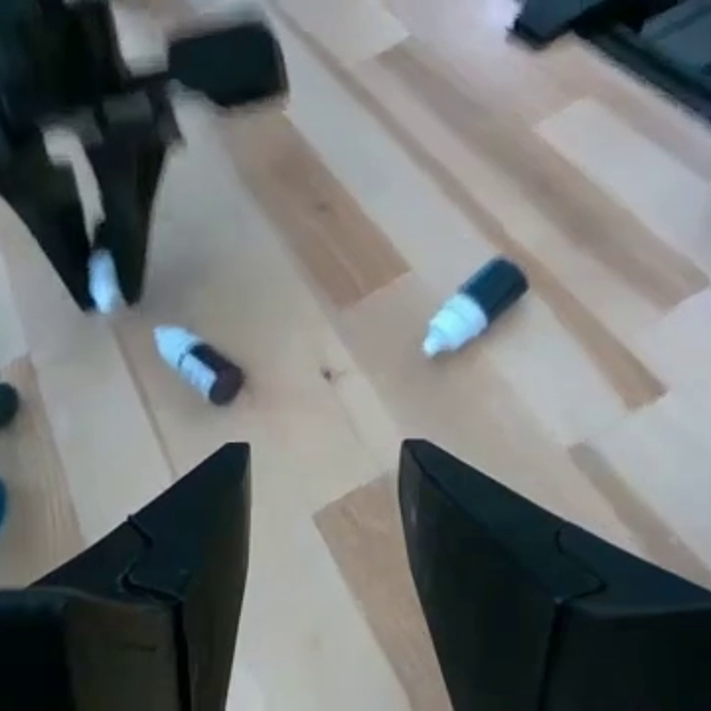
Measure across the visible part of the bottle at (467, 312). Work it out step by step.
Real size ≈ 5.1 cm
Edge pixels: (423, 352), (519, 266)
Size in the image = √((519 − 423)² + (352 − 266)²) = 129 px
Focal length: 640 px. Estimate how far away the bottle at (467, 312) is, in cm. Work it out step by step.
Depth = focal length × real size / size in the image = 640 × 5.1 / 129 = 25.3 cm
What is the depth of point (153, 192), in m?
0.286
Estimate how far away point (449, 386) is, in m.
0.250
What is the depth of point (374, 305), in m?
0.278
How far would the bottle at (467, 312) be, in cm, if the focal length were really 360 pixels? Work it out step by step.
Depth = focal length × real size / size in the image = 360 × 5.1 / 129 = 14.2 cm
